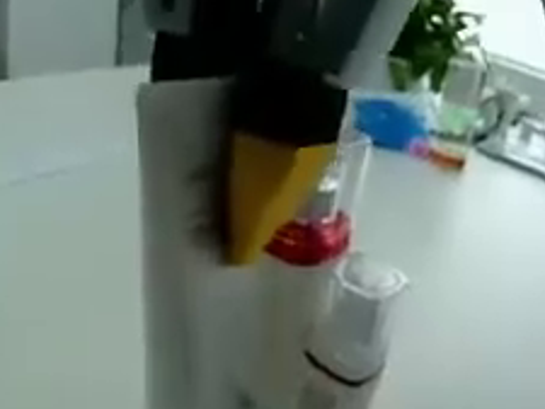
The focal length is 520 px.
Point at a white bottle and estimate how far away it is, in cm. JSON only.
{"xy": [347, 344], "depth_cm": 19.1}
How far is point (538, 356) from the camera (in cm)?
35.1
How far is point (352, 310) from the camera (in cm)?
18.5
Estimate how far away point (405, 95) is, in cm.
78.0
